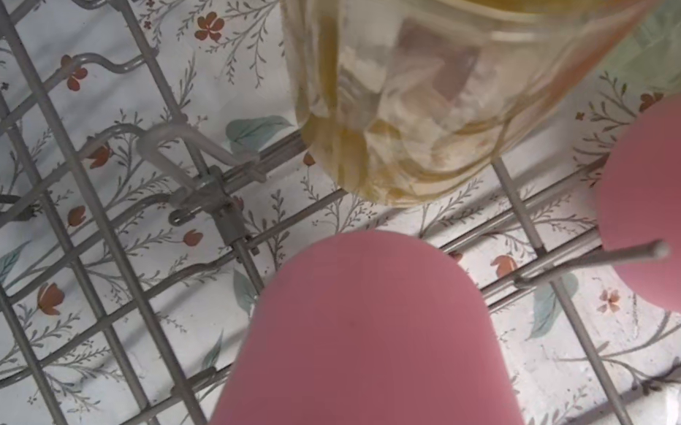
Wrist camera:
From the lens, the spot at 62,288 is about 26 cm away.
Comparing how far the spot at 546,245 and the spot at 101,13 are from the camera, the nearer is the spot at 546,245.
From where the picture was taken, the spot at 504,52 is about 7 cm away.
